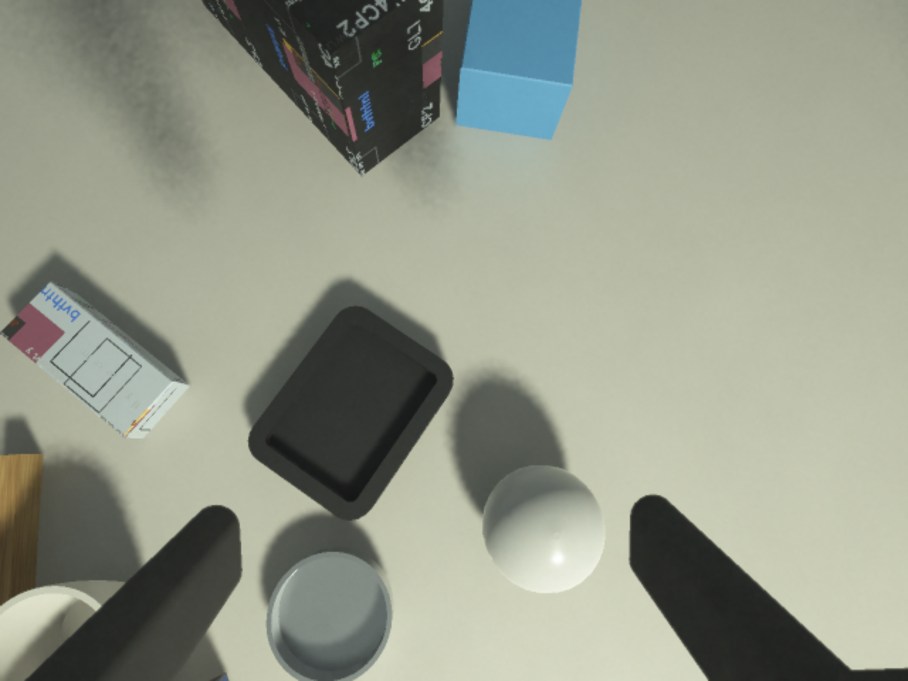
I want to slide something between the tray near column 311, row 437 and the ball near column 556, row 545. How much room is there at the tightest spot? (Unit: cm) About 4.5 centimetres.
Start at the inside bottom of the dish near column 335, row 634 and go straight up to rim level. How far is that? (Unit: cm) About 1.2 centimetres.
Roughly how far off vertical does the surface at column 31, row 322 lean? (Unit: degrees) About 90°.
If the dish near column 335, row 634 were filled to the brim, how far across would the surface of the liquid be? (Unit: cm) About 5.4 centimetres.
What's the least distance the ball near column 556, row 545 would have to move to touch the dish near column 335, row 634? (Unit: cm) About 5.2 centimetres.
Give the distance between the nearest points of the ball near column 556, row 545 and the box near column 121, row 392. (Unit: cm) About 16.6 centimetres.
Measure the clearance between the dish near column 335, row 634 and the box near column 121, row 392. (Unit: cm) About 10.3 centimetres.
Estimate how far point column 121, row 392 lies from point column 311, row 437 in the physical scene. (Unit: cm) About 9.5 centimetres.
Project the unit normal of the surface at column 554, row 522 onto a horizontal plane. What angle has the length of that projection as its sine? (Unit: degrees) About 10°.
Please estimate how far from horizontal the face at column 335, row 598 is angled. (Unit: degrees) About 0°.
